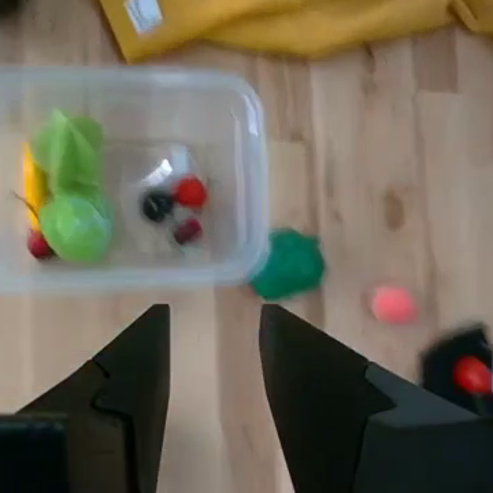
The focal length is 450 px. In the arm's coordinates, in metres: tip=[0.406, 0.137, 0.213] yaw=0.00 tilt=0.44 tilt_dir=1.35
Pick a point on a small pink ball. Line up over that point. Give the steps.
Small pink ball: pixel (393, 303)
Where the gripper would land: (165, 301)
Error right in the picture ≈ 0.171 m
Error up in the picture ≈ -0.001 m
Picture right, in the arm's axes = (cos(yaw), sin(yaw)) = (cos(0.00), sin(0.00)) = (1.000, 0.000)
Picture up, in the arm's axes = (-sin(yaw), cos(yaw)) = (0.000, 1.000)
Move = error right × picture right + error up × picture up = 0.171 × (1.000, 0.000) + (-0.001) × (0.000, 1.000) = (0.171, -0.001) m
New position = tip + move = (0.406, 0.137) + (0.171, -0.001) = (0.577, 0.136) m
Distance to move = √(0.171² + (-0.001)²) = 0.171 m
Lined up already (within 0.02 m)? 0.171 ≥ 0.02, so no
